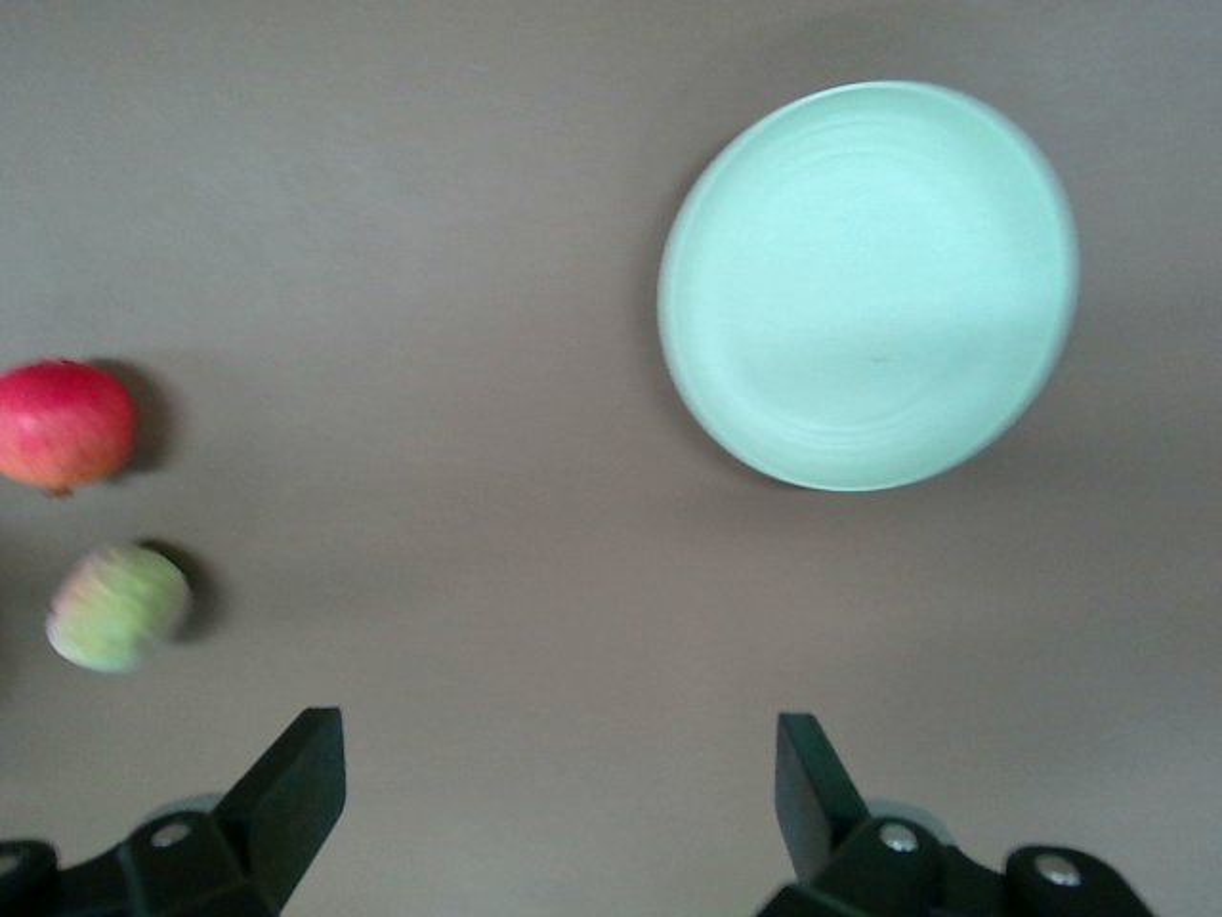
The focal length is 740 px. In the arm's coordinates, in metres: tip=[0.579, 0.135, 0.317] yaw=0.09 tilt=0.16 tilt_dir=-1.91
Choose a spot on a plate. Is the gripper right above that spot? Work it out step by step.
Plate: at (867, 285)
Going straight down, the gripper lands at: (626, 428)
Gap right in the picture: about 0.141 m
Gap up in the picture: about 0.088 m
Picture right, in the arm's axes = (cos(yaw), sin(yaw)) = (cos(0.09), sin(0.09)) = (0.996, 0.090)
Picture up, in the arm's axes = (-sin(yaw), cos(yaw)) = (-0.090, 0.996)
Move = gap right * picture right + gap up * picture up = 0.141 * (0.996, 0.090) + 0.088 * (-0.090, 0.996) = (0.133, 0.100) m
Target = tip + move = (0.579, 0.135) + (0.133, 0.100) = (0.712, 0.235) m
Distance to move = sqrt(0.133^2 + 0.100^2) = 0.166 m
Lined up (within 0.02 m)? 0.166 >= 0.02, so no
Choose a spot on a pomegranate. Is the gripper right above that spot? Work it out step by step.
Pomegranate: at (65, 411)
Going straight down, the gripper lands at: (626, 428)
Gap right in the picture: about -0.320 m
Gap up in the picture: about 0.021 m
Picture right, in the arm's axes = (cos(yaw), sin(yaw)) = (cos(0.09), sin(0.09)) = (0.996, 0.090)
Picture up, in the arm's axes = (-sin(yaw), cos(yaw)) = (-0.090, 0.996)
Move = gap right * picture right + gap up * picture up = -0.320 * (0.996, 0.090) + 0.021 * (-0.090, 0.996) = (-0.321, -0.008) m
Target = tip + move = (0.579, 0.135) + (-0.321, -0.008) = (0.258, 0.127) m
Distance to move = sqrt((-0.321)^2 + (-0.008)^2) = 0.321 m
Lined up (within 0.02 m)? 0.321 >= 0.02, so no
